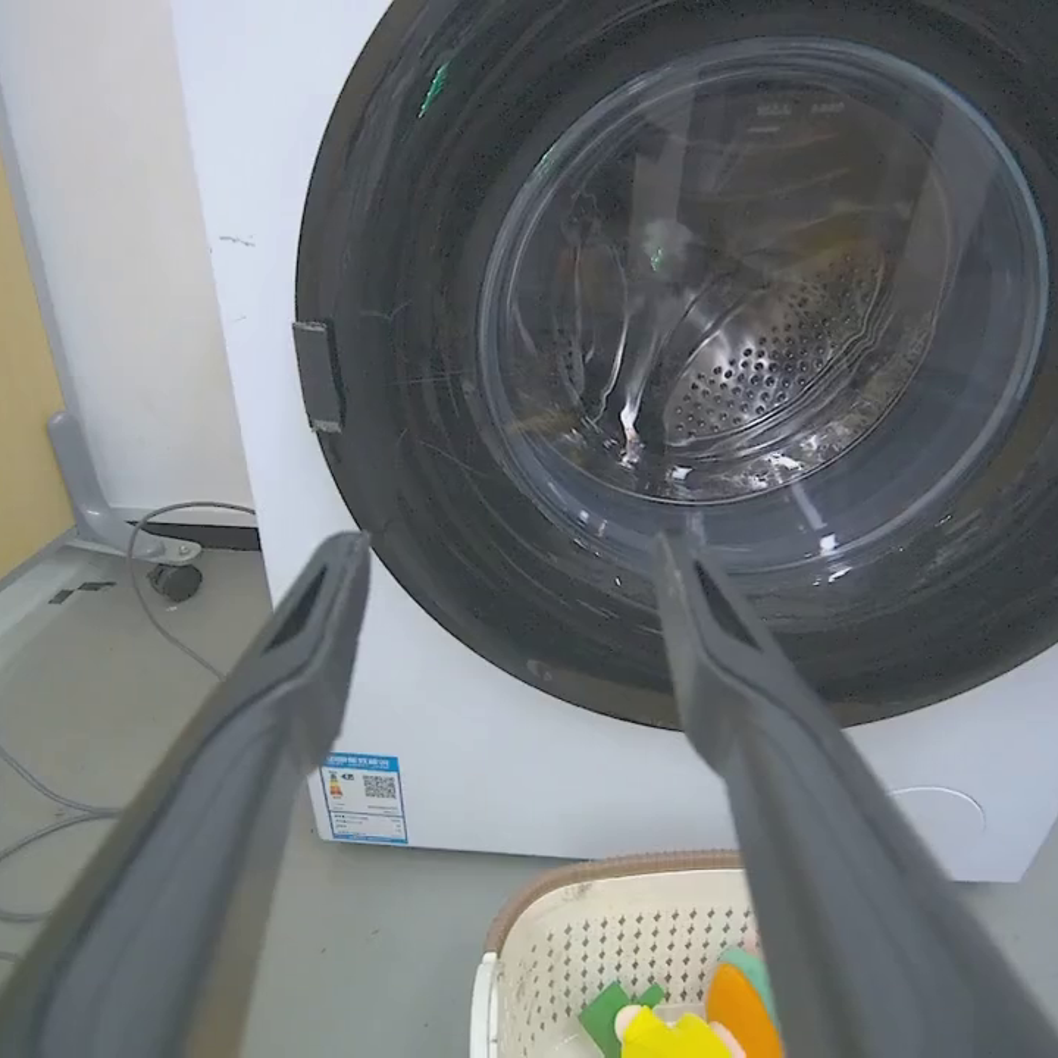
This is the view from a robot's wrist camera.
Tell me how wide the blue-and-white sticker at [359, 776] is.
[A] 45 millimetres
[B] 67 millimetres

[B]

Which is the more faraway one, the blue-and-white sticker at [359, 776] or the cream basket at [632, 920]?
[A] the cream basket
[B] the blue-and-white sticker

[B]

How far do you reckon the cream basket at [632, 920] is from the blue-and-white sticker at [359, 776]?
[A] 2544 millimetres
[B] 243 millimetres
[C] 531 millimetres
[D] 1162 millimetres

[B]

